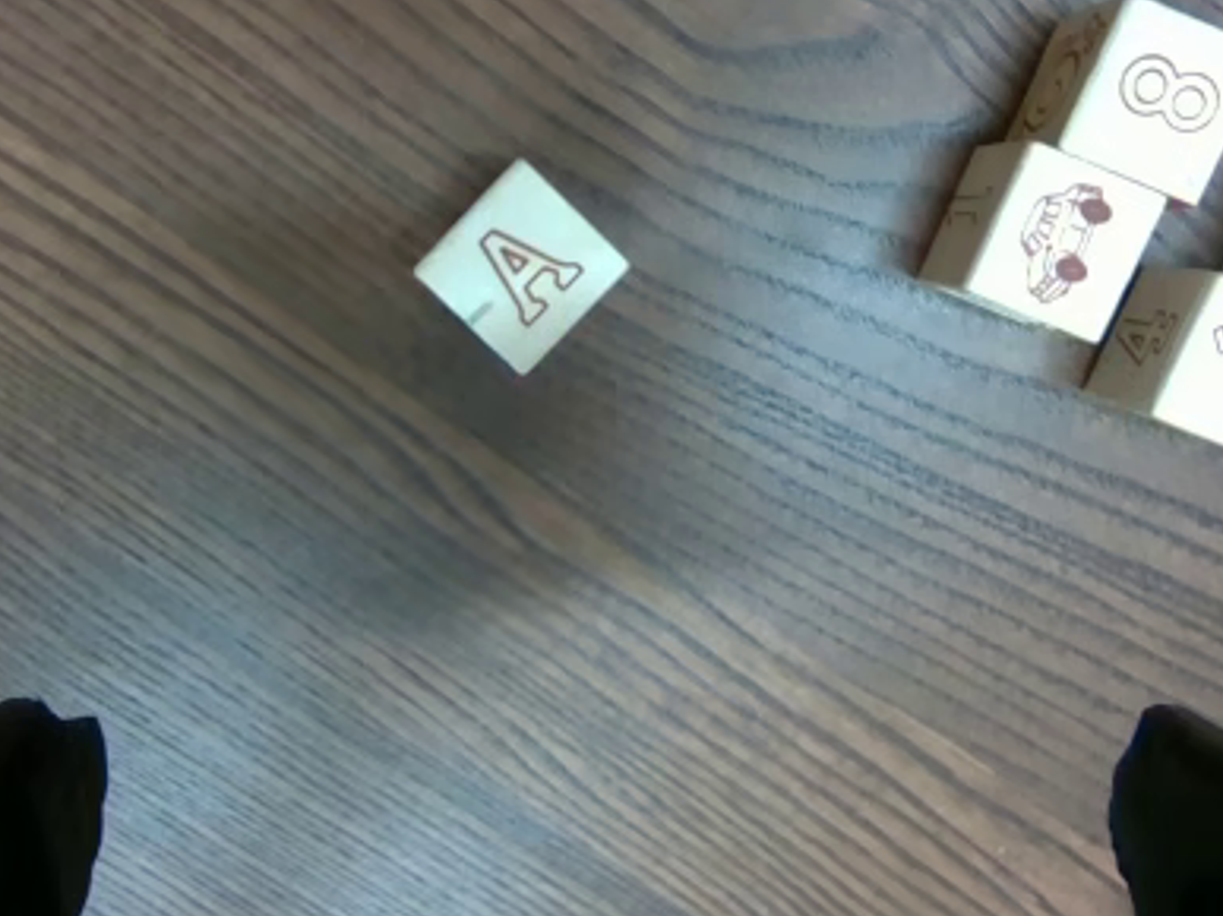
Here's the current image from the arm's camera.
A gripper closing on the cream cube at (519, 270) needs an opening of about 3.0cm.
